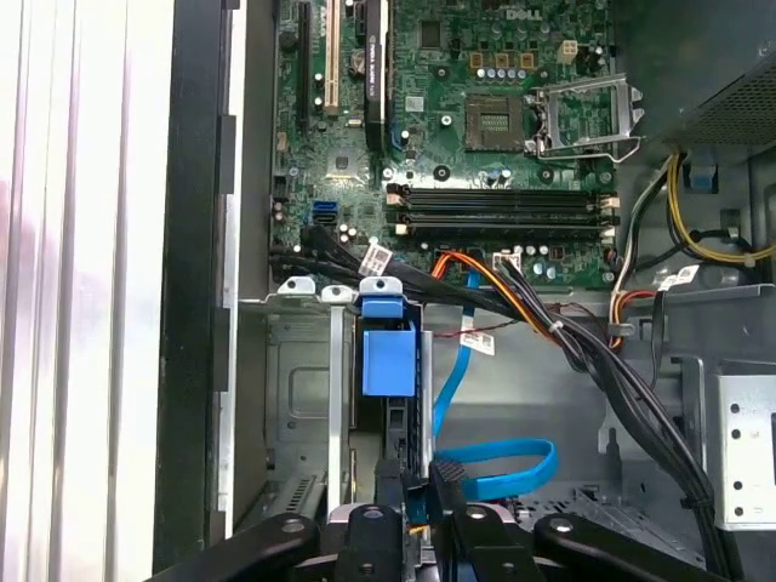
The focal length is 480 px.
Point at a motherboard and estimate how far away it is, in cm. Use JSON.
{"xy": [473, 146], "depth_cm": 34.4}
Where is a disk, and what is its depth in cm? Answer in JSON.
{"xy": [392, 364], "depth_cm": 19.4}
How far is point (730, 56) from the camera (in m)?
0.241
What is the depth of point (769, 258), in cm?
33.5
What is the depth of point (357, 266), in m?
0.273
